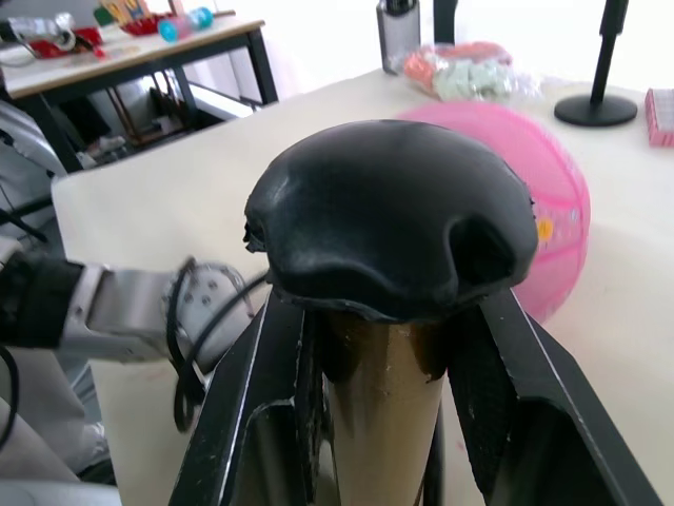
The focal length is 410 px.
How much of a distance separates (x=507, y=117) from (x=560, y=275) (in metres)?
0.10

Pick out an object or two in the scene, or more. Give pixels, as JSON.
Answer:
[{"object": "knob handle", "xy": [390, 217]}]

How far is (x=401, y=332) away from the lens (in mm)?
68

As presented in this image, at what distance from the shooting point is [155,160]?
0.70m

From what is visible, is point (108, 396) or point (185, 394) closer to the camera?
point (185, 394)

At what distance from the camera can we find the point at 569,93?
616mm

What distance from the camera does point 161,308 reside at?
0.878 ft

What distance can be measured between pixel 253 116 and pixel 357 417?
778 mm

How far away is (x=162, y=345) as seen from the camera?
26.5 cm

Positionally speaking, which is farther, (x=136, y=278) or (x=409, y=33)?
(x=409, y=33)

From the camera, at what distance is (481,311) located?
6.9 cm

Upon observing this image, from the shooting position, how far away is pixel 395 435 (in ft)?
0.29

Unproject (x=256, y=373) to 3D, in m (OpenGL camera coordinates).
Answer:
(-0.012, -0.018, -0.061)

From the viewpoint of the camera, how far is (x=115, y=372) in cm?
33.9

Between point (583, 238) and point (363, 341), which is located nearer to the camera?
point (363, 341)

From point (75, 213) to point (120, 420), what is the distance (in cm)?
39.9

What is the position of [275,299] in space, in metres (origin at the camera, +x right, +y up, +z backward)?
(-0.011, -0.009, -0.075)

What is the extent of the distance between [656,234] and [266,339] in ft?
1.38
